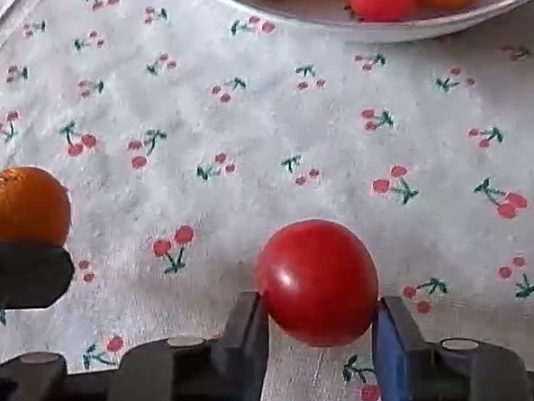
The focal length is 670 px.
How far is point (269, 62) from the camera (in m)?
0.27
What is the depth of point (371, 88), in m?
0.26
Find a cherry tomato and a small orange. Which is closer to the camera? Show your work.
Cherry tomato: pixel (318, 284), depth: about 13.8 cm
Small orange: pixel (18, 203), depth: about 17.5 cm
Compare the depths: 13.8 < 17.5
Answer: cherry tomato
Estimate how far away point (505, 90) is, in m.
0.25
